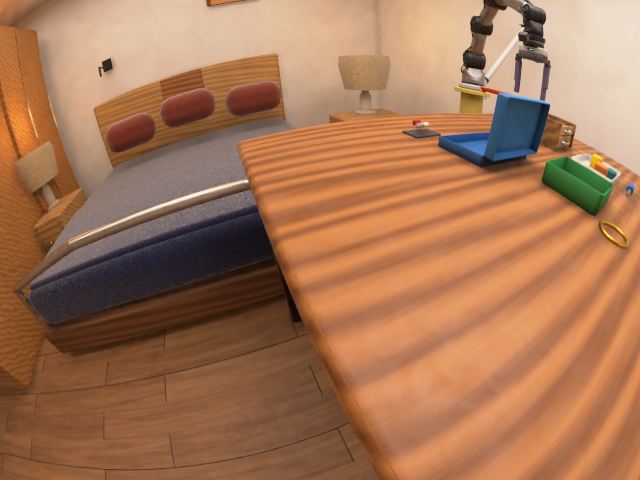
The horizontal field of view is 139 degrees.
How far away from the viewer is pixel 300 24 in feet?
6.604

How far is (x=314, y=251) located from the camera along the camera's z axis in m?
0.284

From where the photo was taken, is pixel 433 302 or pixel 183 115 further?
pixel 183 115

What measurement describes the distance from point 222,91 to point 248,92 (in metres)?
0.534

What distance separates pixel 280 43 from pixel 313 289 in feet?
8.973

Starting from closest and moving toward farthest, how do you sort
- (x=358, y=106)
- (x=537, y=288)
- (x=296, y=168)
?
(x=537, y=288)
(x=296, y=168)
(x=358, y=106)

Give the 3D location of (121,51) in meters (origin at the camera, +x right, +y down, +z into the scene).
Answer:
(-1.856, -1.763, 1.501)

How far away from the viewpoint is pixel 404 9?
176.7 cm

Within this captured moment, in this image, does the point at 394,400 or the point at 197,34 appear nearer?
the point at 394,400

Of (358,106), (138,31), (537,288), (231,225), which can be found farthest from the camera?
(358,106)

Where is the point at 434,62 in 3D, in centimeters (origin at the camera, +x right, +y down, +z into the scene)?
(101.5, -157.3, 180.7)

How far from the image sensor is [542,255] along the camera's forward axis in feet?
0.788

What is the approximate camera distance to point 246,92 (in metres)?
1.843

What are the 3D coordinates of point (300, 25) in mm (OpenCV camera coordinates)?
(-195, -2150, 2020)

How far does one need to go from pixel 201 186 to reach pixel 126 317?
723mm

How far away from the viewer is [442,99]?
6.318 ft

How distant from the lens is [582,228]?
269 mm

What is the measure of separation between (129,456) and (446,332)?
1215 mm

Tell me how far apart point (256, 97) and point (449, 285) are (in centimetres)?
214.9

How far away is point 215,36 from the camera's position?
181.5cm

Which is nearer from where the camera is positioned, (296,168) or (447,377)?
(447,377)

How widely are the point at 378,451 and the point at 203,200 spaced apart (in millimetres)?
804

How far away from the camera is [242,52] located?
2.009 meters
